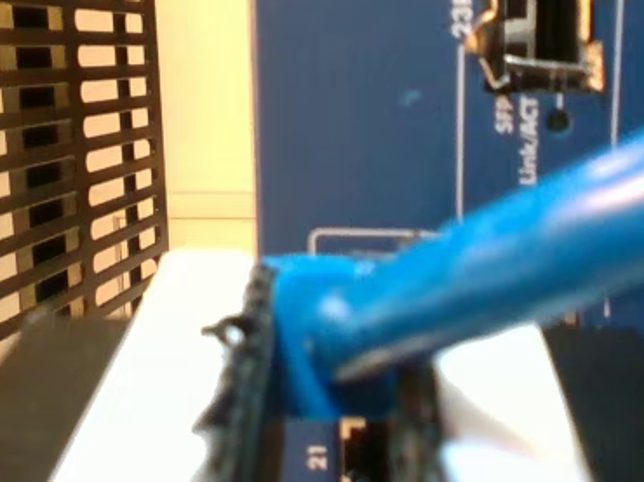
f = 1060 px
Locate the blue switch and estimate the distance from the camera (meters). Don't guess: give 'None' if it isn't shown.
(389, 77), 0.110 m

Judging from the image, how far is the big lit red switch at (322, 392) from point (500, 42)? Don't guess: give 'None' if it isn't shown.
None

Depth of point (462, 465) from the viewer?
0.074 m

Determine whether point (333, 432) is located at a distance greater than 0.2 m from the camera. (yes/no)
no

